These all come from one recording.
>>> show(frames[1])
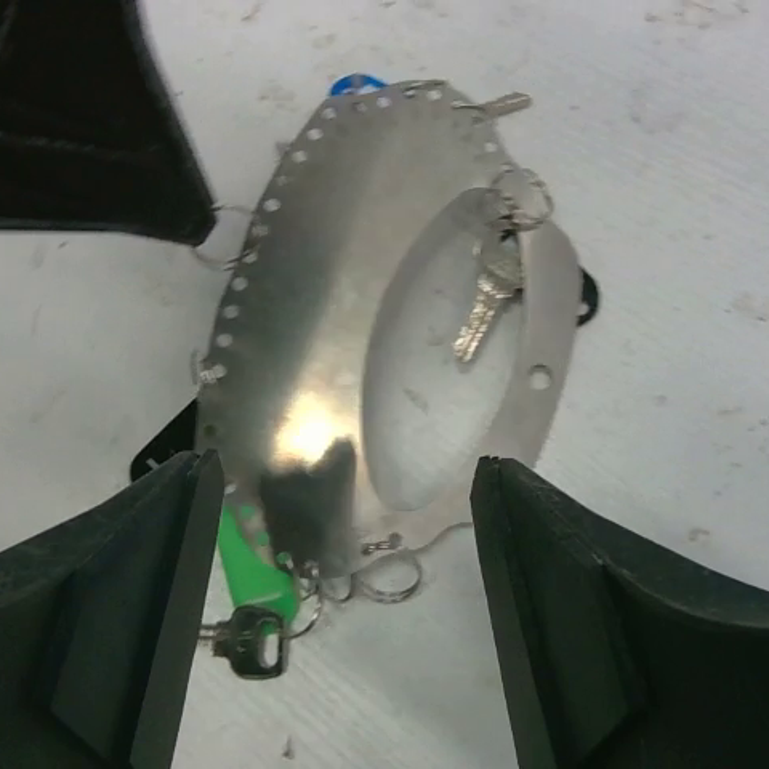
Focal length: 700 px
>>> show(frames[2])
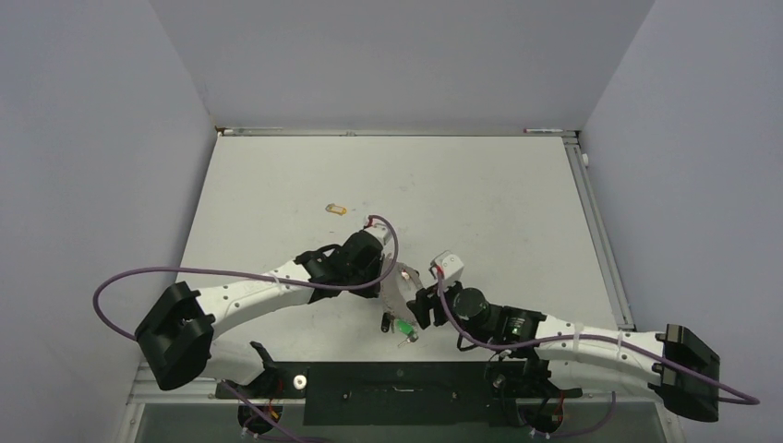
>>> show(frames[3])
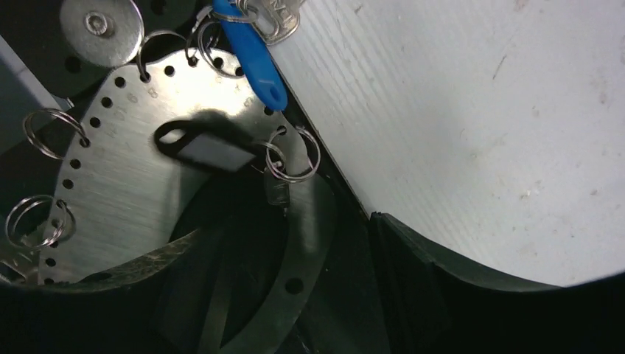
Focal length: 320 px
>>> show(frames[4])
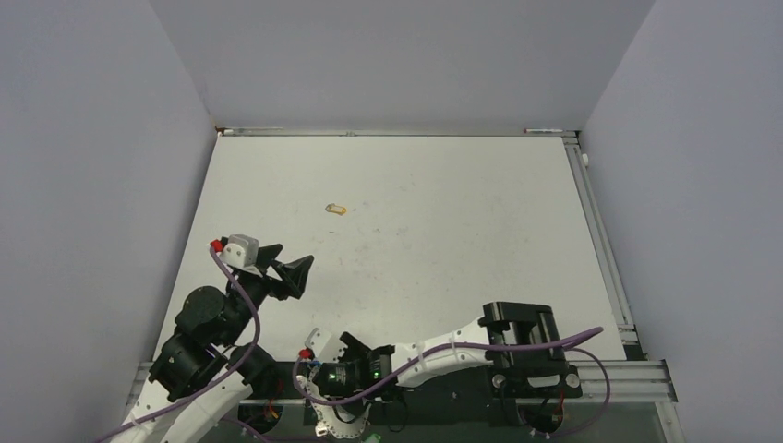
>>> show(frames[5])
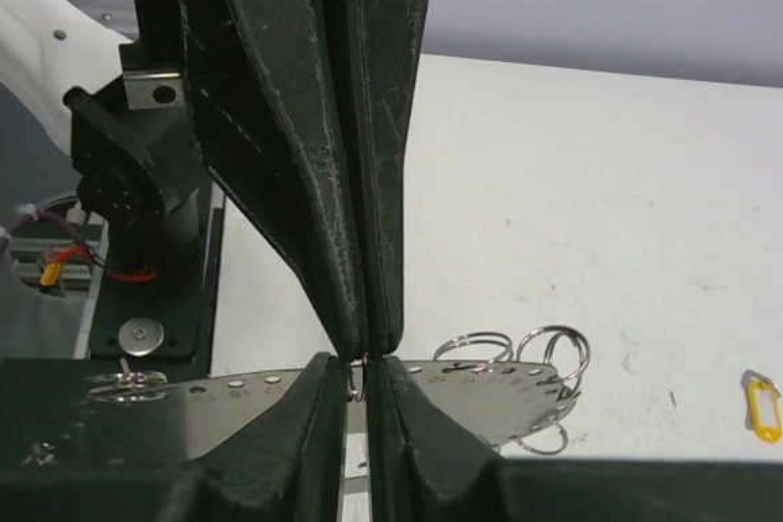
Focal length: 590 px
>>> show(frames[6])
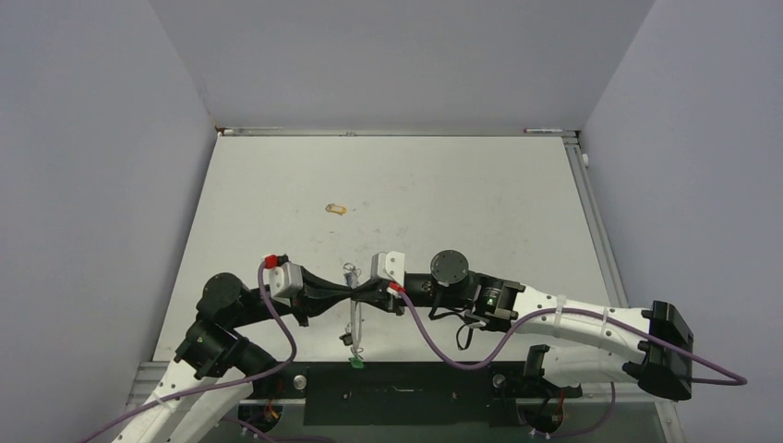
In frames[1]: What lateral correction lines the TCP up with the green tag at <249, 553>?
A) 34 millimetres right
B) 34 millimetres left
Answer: B
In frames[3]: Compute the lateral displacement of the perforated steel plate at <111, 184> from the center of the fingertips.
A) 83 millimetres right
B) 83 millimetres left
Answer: B
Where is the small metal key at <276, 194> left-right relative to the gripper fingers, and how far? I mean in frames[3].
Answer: 12 millimetres left
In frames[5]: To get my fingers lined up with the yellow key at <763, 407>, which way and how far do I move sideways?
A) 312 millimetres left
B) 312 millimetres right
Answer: B
